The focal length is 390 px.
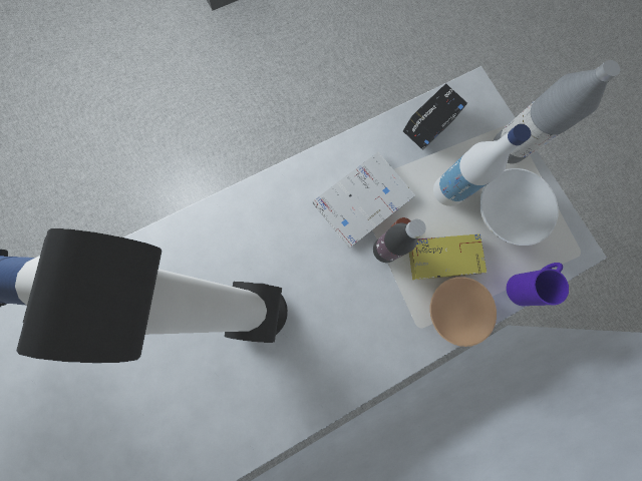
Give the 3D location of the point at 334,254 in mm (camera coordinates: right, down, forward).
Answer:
(31, 31, 872)

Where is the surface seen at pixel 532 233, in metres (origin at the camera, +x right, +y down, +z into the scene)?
(0.483, -0.015, 0.886)

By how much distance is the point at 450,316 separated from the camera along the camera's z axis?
2.816 feet

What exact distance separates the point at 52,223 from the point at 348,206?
1.255 m

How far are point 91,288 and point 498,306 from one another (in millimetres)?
822

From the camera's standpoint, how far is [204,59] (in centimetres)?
166.0

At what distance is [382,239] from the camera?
2.564ft

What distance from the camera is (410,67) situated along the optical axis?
5.639 ft

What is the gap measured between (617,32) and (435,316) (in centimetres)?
189.6

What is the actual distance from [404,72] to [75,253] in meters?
1.695

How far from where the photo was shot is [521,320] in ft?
5.053

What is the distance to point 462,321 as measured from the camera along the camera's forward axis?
0.858 metres

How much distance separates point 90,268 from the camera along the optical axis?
30.1 centimetres

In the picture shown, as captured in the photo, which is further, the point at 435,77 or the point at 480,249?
the point at 435,77

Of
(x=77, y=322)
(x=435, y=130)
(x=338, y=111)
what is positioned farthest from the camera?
(x=338, y=111)

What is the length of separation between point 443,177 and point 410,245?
0.227 m

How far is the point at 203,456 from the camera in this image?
77.8 centimetres

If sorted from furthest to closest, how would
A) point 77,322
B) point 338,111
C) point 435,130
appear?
1. point 338,111
2. point 435,130
3. point 77,322

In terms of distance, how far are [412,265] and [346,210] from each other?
0.626ft

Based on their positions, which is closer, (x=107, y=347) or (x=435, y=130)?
(x=107, y=347)

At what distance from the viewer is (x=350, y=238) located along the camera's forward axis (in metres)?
0.863

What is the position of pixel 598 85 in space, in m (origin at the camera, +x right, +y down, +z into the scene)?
(0.478, -0.267, 0.667)
